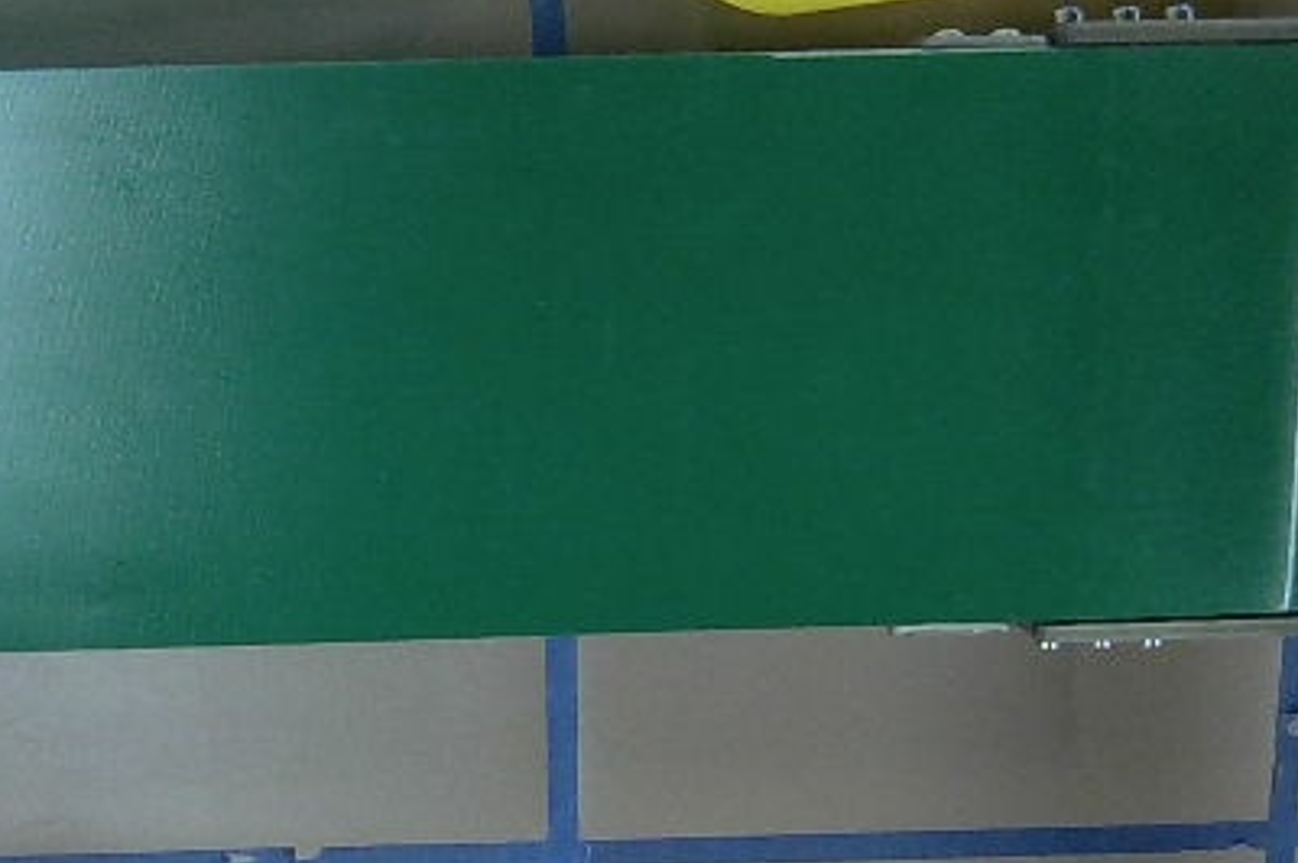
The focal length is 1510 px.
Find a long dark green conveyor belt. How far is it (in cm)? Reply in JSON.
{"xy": [313, 352], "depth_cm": 39.2}
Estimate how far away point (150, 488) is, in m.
0.397
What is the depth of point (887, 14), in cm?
43.8
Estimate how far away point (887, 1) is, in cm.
43.8
